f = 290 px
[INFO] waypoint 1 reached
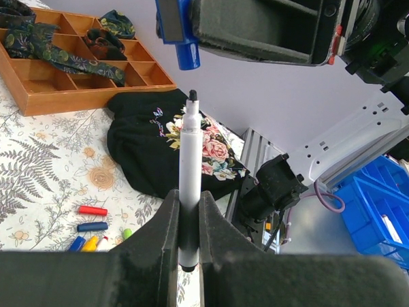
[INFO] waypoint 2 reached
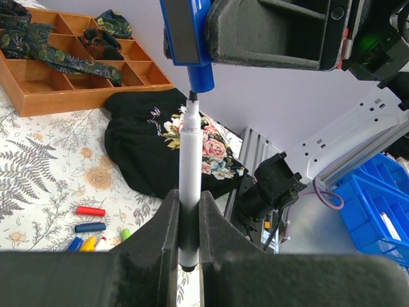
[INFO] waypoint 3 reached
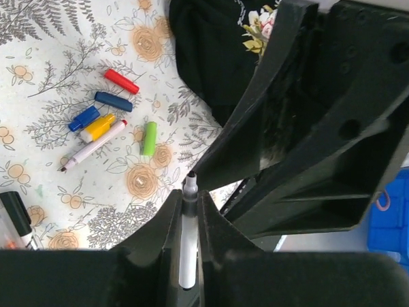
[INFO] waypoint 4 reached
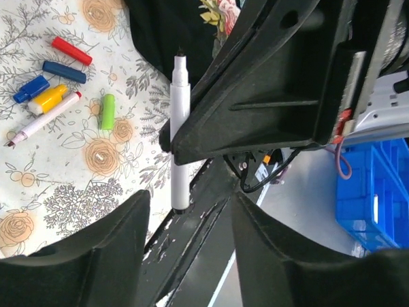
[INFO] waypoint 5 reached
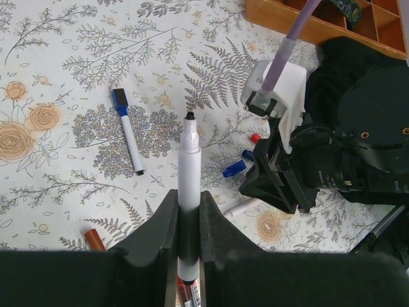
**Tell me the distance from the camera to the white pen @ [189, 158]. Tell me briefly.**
0.109 m from the camera.

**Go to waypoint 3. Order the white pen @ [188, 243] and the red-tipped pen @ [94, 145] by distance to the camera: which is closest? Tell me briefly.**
The white pen, by the look of it.

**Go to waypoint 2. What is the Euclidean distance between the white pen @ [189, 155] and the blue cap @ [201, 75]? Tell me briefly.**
approx 0.032 m

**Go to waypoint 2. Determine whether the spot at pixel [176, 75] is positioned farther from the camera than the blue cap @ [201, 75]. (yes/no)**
Yes.

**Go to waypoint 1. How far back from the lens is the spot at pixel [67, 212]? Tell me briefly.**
0.414 m.

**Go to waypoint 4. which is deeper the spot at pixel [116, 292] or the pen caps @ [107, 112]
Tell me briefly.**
The pen caps @ [107, 112], I'd say.

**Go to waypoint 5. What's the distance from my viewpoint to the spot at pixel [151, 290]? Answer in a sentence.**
The depth is 0.048 m.

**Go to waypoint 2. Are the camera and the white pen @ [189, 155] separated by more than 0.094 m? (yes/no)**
Yes.

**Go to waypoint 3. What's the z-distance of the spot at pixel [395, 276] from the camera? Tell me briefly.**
Around 0.033 m.

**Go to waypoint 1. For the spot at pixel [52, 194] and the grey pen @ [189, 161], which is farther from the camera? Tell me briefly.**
Probably the spot at pixel [52, 194].

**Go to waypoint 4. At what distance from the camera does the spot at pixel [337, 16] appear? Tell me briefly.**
0.132 m.

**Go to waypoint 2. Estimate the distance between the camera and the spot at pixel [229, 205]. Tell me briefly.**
Roughly 0.603 m from the viewpoint.

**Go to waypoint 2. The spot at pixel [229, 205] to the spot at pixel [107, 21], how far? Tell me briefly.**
Best guess: 0.532 m.

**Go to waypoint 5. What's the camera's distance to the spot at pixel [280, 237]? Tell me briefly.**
Close to 0.406 m.

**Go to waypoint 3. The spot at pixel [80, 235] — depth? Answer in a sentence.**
The spot at pixel [80, 235] sits about 0.285 m away.

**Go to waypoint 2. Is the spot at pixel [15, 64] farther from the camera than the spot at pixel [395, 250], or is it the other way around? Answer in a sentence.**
The farther one is the spot at pixel [395, 250].

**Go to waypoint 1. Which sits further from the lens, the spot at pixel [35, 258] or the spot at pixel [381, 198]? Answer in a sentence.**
I think the spot at pixel [381, 198].

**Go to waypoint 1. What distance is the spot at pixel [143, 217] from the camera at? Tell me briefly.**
Somewhere near 0.479 m.

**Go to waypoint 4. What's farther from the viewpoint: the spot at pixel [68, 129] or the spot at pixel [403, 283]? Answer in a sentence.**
The spot at pixel [68, 129] is farther.

